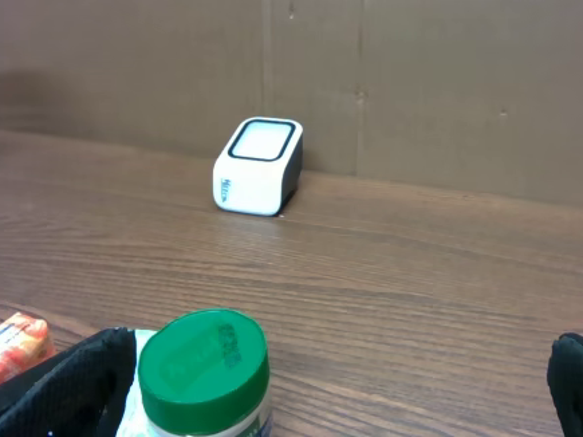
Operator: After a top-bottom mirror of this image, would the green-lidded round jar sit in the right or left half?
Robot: left
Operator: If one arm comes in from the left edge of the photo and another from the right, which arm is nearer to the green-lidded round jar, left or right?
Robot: left
